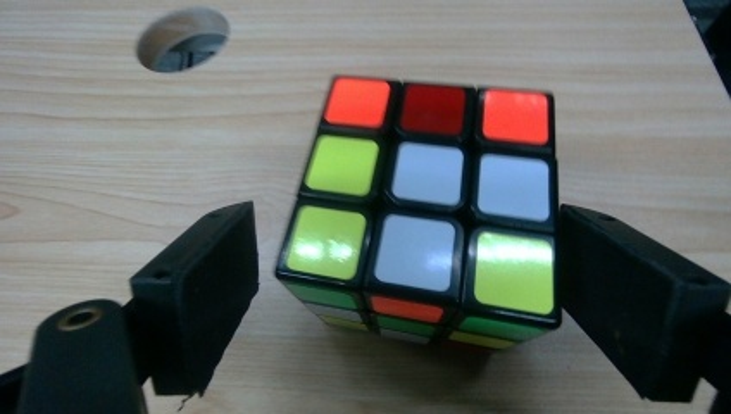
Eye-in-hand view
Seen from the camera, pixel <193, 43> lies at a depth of 207mm.
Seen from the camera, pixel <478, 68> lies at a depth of 172mm.
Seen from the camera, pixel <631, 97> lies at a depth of 158mm.
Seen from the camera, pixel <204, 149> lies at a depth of 163mm.
